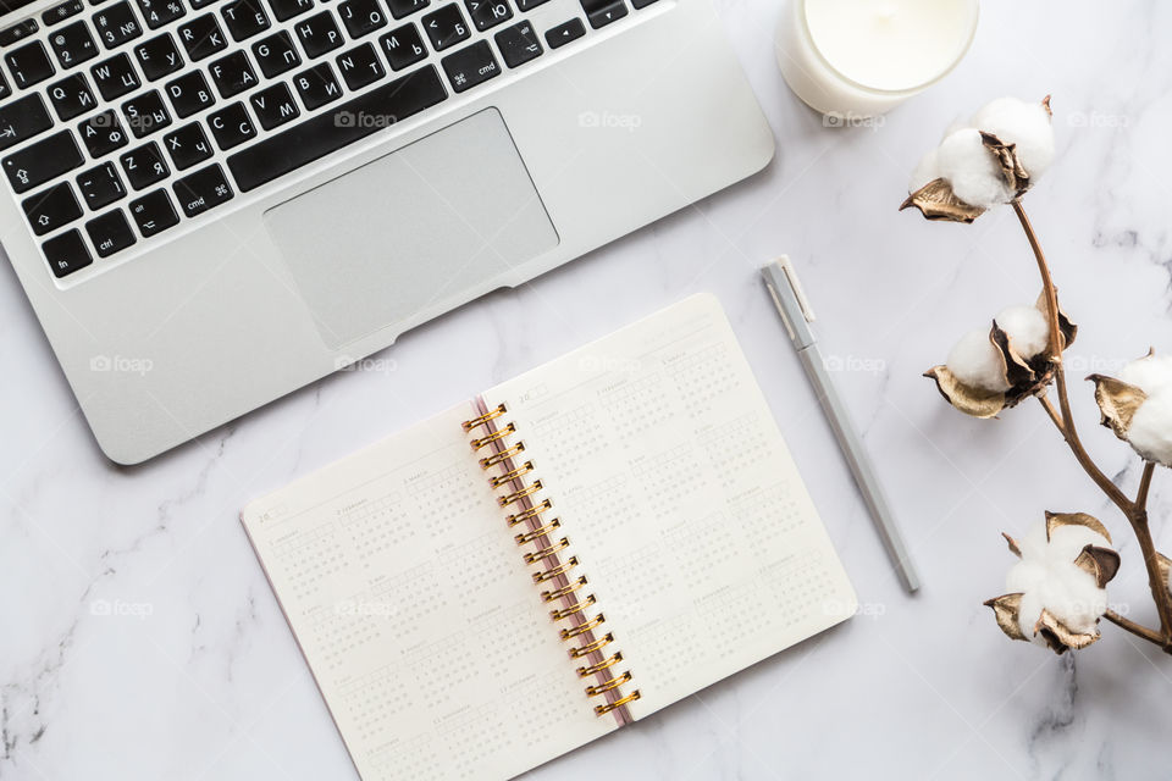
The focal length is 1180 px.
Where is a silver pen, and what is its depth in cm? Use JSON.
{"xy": [836, 411], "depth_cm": 50.1}
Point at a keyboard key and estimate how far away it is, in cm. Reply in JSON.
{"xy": [336, 127], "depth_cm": 46.7}
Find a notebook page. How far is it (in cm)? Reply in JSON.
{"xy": [680, 500], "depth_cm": 49.9}
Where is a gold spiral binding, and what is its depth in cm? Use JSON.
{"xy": [551, 558], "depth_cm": 49.5}
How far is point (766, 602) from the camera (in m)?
0.499
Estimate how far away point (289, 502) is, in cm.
49.9
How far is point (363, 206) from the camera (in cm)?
47.6
